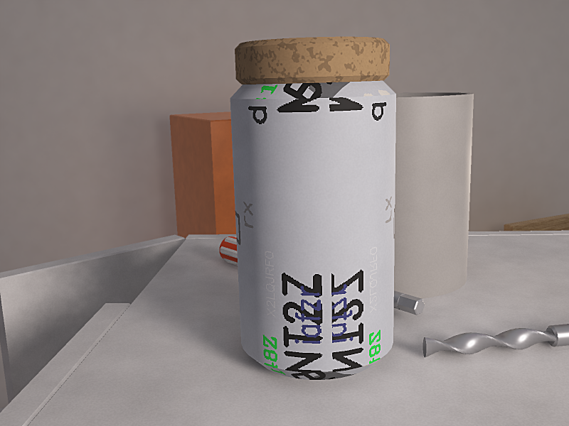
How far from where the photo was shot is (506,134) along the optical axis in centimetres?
337.0

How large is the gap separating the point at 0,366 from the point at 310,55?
3204mm

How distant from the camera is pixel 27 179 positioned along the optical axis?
2.834m

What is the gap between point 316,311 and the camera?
0.725 ft

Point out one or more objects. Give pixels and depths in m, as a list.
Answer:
- jar (314, 203): 0.212 m

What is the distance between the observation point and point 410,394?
22.1 centimetres

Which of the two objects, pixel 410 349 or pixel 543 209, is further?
pixel 543 209

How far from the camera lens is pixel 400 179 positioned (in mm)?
302

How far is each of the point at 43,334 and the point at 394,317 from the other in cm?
23.0

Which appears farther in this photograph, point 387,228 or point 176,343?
point 176,343

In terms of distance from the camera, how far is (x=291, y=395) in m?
0.222

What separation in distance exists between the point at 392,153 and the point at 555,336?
4.16 inches

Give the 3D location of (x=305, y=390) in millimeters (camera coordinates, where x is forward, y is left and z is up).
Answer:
(226, -8, -66)

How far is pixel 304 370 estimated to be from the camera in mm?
227

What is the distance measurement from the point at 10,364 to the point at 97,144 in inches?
103.48

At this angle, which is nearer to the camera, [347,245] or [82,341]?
[347,245]

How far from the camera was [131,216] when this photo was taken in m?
2.981

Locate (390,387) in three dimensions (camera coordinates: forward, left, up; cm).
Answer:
(22.6, -3.9, -6.5)
